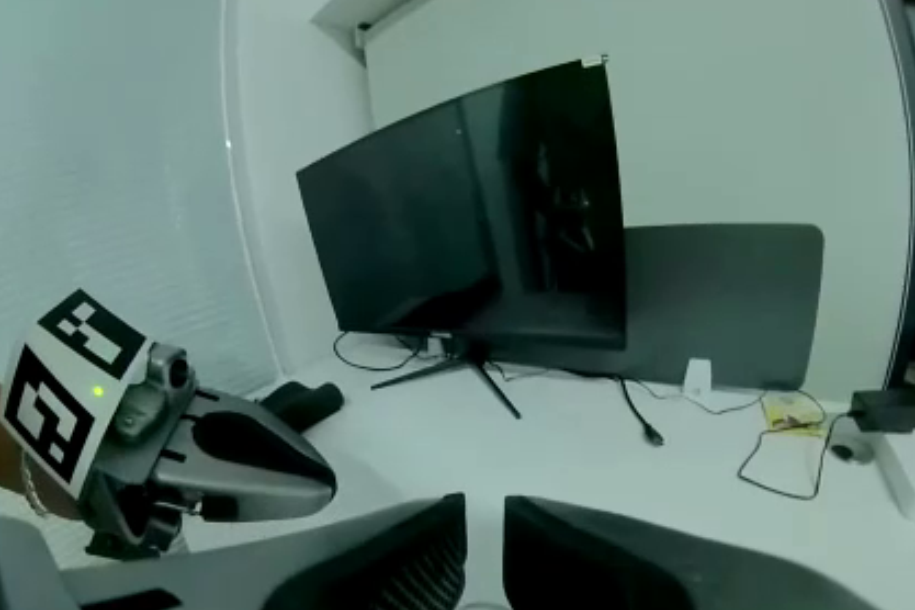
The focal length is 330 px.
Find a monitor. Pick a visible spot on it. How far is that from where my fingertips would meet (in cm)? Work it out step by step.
Where the fingertips would meet: pixel (460, 489), depth ≈ 10.7 cm
Monitor: pixel (468, 220), depth ≈ 47.9 cm
Forward = object depth - fingertip depth = 47.9 - 10.7 = 37.2 cm
Right of the fingertips ≈ -1.2 cm
Down from the fingertips ≈ -21.9 cm
Straight-line distance = √(forward² + right² + down²) = √(37.2² + (-1.2)² + (-21.9)²) = 43.2 cm
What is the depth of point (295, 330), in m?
0.873
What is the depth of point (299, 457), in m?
0.194
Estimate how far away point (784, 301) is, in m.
0.362
